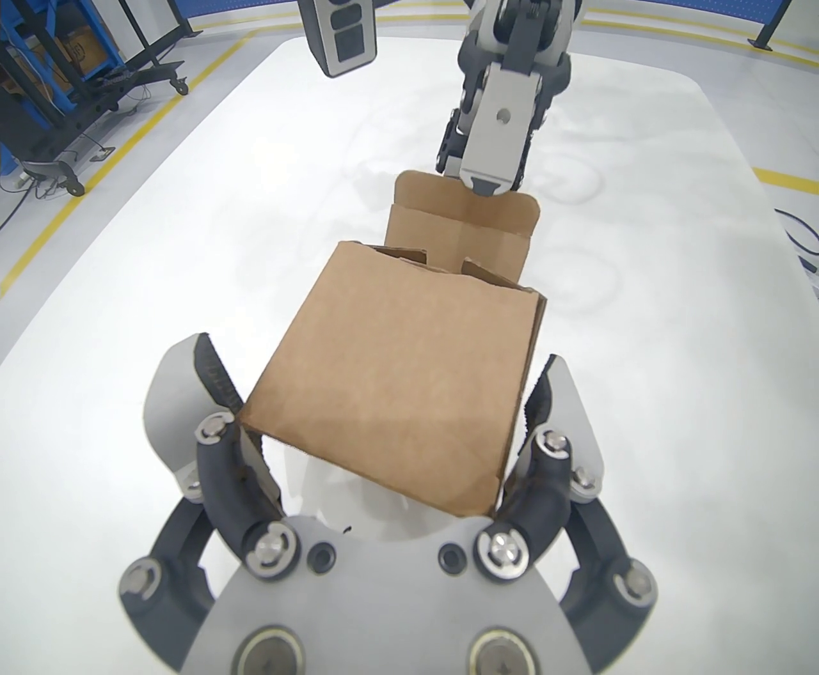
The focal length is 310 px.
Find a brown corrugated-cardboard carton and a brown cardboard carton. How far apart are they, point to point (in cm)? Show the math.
Brown corrugated-cardboard carton: at (397, 376), depth ≈ 9.7 cm
Brown cardboard carton: at (439, 221), depth ≈ 18.3 cm
Gap across the image ≈ 8.8 cm
Depth gap = 18.3 - 9.7 = 8.6 cm
Distance = sqrt(gap across the image^2 + depth gap^2) = sqrt(8.8^2 + 8.6^2) = 12.3 cm
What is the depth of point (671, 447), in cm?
15.7
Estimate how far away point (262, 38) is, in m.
2.198
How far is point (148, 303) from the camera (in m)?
0.221
